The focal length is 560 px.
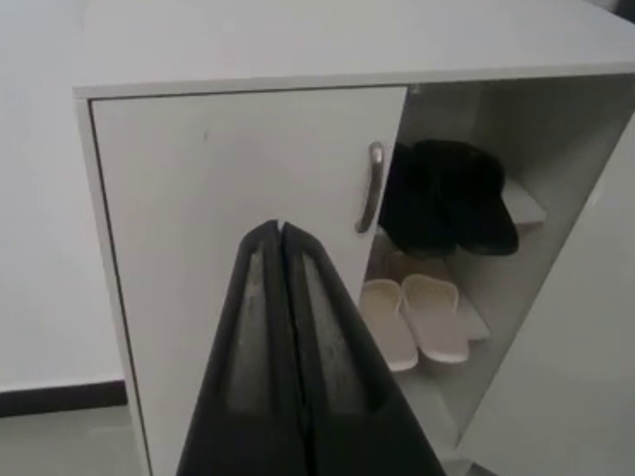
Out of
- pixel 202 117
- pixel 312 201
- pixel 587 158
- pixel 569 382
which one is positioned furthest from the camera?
pixel 569 382

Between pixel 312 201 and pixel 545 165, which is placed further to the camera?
pixel 545 165

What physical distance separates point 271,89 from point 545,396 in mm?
510

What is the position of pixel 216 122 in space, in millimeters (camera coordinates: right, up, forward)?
(-69, 78, 378)

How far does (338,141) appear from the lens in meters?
0.418

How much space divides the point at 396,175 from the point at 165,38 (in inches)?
11.45

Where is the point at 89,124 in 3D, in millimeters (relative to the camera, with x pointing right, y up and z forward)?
(-147, 74, 348)

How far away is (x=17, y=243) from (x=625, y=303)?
68.6 cm

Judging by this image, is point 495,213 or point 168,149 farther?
point 495,213

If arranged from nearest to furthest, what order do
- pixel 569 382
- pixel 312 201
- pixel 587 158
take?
1. pixel 312 201
2. pixel 587 158
3. pixel 569 382

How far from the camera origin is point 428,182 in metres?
0.614

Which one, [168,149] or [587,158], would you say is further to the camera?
[587,158]

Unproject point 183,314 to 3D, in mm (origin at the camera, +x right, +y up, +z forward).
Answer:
(-118, -67, 480)

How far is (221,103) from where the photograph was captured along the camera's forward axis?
0.372m

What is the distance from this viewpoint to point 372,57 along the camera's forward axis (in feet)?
1.353

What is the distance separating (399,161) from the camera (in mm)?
629

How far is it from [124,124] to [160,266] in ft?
0.419

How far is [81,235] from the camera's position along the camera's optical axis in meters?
0.689

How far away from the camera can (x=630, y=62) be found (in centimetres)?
44.9

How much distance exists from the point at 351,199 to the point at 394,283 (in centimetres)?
30.4

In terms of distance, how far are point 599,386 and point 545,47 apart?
38.4cm

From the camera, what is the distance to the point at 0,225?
0.649 m

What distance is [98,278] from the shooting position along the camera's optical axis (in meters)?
0.737
